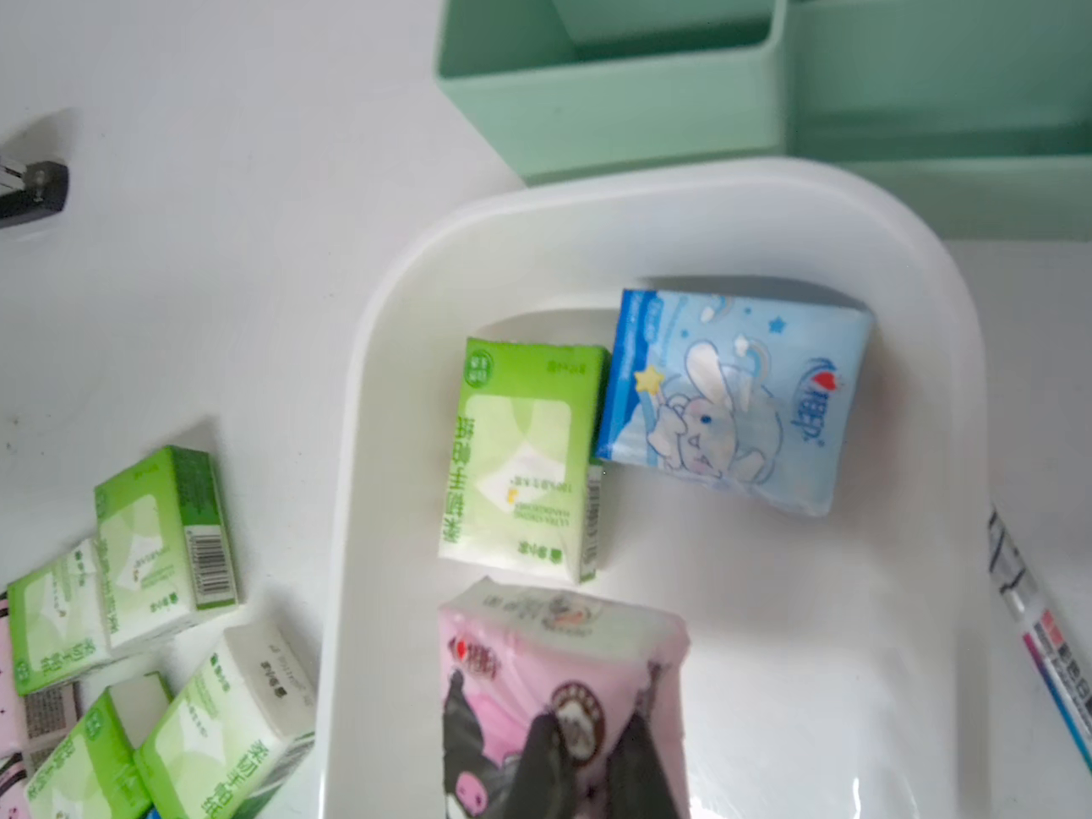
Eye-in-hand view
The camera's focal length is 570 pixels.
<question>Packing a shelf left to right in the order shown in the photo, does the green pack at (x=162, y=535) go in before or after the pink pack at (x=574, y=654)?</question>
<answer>before</answer>
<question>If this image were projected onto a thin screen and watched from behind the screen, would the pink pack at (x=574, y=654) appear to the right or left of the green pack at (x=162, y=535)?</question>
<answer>left</answer>
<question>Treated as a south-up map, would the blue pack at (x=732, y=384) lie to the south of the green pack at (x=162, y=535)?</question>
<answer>yes</answer>
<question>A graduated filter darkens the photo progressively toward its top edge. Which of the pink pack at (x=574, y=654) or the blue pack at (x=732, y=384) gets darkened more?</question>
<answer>the blue pack</answer>
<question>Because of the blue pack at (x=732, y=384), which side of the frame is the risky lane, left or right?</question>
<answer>right</answer>
